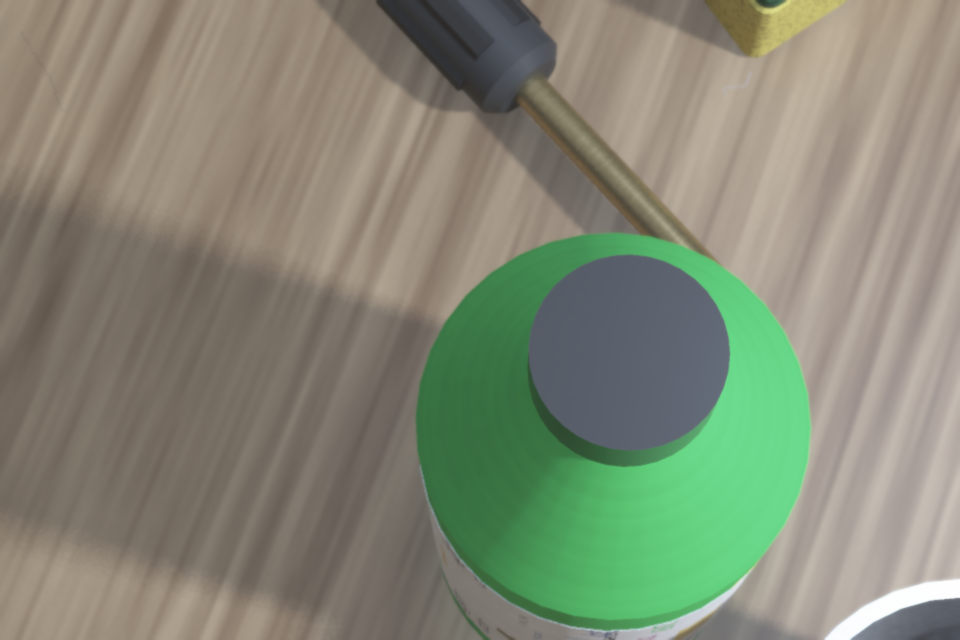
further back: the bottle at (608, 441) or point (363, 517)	point (363, 517)
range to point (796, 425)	14 in
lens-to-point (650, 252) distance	14 in
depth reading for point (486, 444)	14 in
